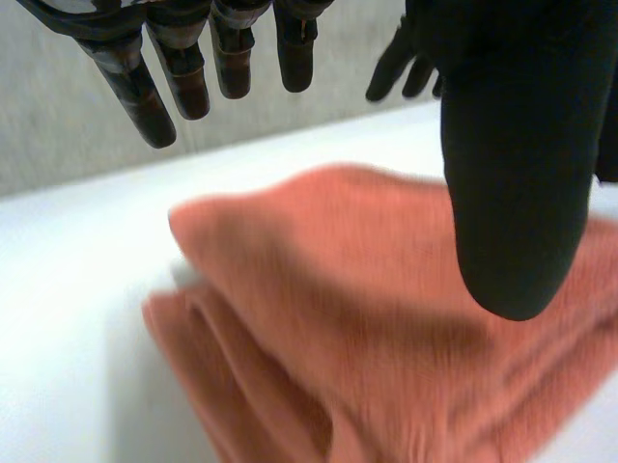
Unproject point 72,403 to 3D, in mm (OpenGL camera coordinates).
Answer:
(-147, -105, -232)

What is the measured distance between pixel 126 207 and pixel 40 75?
0.791 ft

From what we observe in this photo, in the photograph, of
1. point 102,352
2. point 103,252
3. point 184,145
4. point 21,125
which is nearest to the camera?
point 102,352

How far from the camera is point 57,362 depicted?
258 millimetres

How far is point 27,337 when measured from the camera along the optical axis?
0.28 metres

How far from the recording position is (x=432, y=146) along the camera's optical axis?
0.63 metres

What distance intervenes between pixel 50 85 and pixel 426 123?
24.69 inches

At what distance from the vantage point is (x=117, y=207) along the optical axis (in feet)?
1.56

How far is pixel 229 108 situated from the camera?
2.174 feet

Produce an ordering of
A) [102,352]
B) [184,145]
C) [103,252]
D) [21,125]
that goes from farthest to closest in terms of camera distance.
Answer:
[184,145], [21,125], [103,252], [102,352]

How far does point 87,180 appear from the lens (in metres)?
0.58

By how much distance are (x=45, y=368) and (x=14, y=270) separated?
15.2cm

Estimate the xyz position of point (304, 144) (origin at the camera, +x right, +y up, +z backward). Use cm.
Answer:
(-0.9, 16.0, -66.9)

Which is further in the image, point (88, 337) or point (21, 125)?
point (21, 125)

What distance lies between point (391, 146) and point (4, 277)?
1.791 feet

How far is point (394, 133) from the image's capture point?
27.21 inches

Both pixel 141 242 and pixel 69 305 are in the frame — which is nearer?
pixel 69 305

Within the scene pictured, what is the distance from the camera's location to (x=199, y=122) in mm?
645

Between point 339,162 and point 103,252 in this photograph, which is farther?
point 339,162

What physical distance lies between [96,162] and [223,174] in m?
0.21

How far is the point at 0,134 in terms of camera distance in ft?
1.71

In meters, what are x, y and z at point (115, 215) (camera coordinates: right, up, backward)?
(-0.234, 0.023, -0.453)

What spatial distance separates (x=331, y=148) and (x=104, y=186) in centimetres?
35.9
